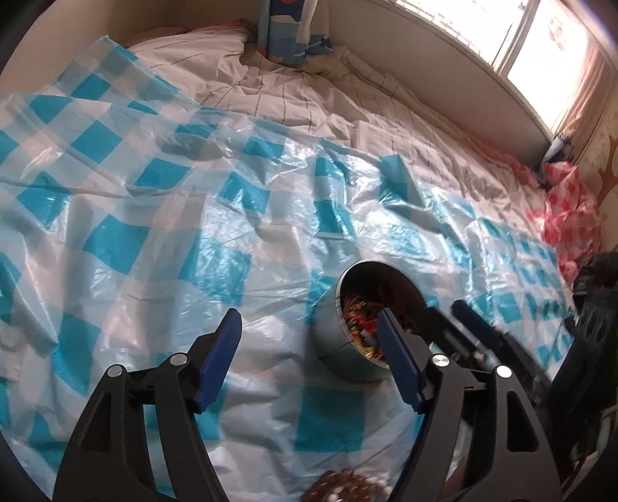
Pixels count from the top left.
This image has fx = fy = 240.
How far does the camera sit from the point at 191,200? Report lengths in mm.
Roughly 219 mm
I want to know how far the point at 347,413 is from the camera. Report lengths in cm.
Roughly 15.5 cm
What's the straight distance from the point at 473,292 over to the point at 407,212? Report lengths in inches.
Roughly 6.4 in
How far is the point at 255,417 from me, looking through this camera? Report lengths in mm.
Roughly 134 mm
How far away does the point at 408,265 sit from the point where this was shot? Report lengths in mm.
Roughly 276 mm
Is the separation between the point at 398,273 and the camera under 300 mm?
Yep
